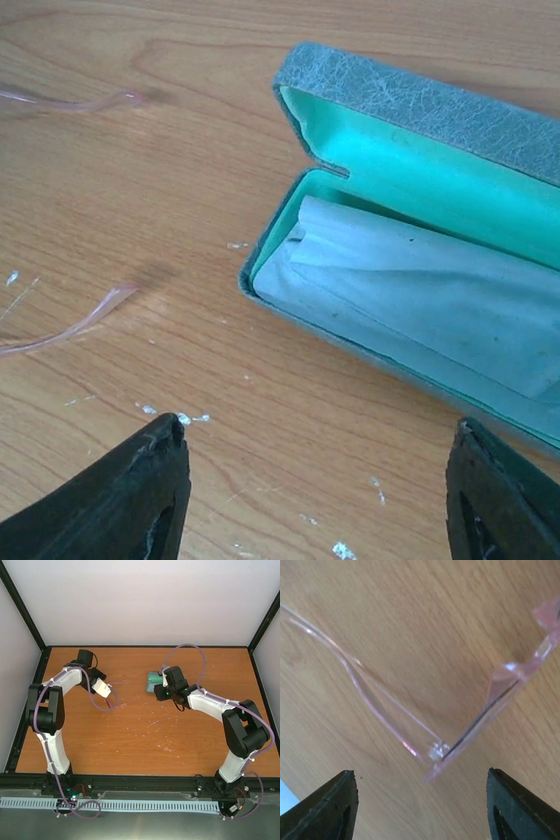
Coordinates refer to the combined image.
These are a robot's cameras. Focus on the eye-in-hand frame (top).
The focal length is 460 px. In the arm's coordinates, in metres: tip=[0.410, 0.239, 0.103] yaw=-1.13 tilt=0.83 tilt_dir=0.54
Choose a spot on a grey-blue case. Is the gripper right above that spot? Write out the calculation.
Grey-blue case: at (463, 110)
Going straight down, the gripper lands at: (345, 437)
Offset right in the picture: about 0.040 m
Offset up in the picture: about 0.083 m
Picture right, in the arm's axes = (cos(yaw), sin(yaw)) = (cos(-1.13), sin(-1.13)) = (0.427, -0.904)
Picture up, in the arm's axes = (-sin(yaw), cos(yaw)) = (0.904, 0.427)
Move = offset right * picture right + offset up * picture up = 0.040 * (0.427, -0.904) + 0.083 * (0.904, 0.427) = (0.092, -0.001) m
Target = tip + move = (0.410, 0.239) + (0.092, -0.001) = (0.502, 0.238) m
Length of the move = sqrt(0.092^2 + (-0.001)^2) = 0.092 m
Lined up (within 0.02 m)? 0.092 >= 0.02, so no
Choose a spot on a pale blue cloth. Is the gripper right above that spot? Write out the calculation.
Pale blue cloth: at (452, 315)
Going straight down, the gripper lands at: (345, 437)
Offset right in the picture: about 0.045 m
Offset up in the picture: about 0.045 m
Picture right, in the arm's axes = (cos(yaw), sin(yaw)) = (cos(-1.13), sin(-1.13)) = (0.427, -0.904)
Picture up, in the arm's axes = (-sin(yaw), cos(yaw)) = (0.904, 0.427)
Move = offset right * picture right + offset up * picture up = 0.045 * (0.427, -0.904) + 0.045 * (0.904, 0.427) = (0.060, -0.021) m
Target = tip + move = (0.410, 0.239) + (0.060, -0.021) = (0.470, 0.218) m
Length of the move = sqrt(0.060^2 + (-0.021)^2) = 0.064 m
Lined up (within 0.02 m)? 0.064 >= 0.02, so no
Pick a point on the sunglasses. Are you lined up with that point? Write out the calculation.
Sunglasses: at (43, 338)
Going straight down, the gripper lands at: (345, 437)
Offset right in the picture: about -0.140 m
Offset up in the picture: about 0.044 m
Picture right, in the arm's axes = (cos(yaw), sin(yaw)) = (cos(-1.13), sin(-1.13)) = (0.427, -0.904)
Picture up, in the arm's axes = (-sin(yaw), cos(yaw)) = (0.904, 0.427)
Move = offset right * picture right + offset up * picture up = -0.140 * (0.427, -0.904) + 0.044 * (0.904, 0.427) = (-0.020, 0.145) m
Target = tip + move = (0.410, 0.239) + (-0.020, 0.145) = (0.390, 0.384) m
Length of the move = sqrt((-0.020)^2 + 0.145^2) = 0.146 m
Lined up (within 0.02 m)? 0.146 >= 0.02, so no
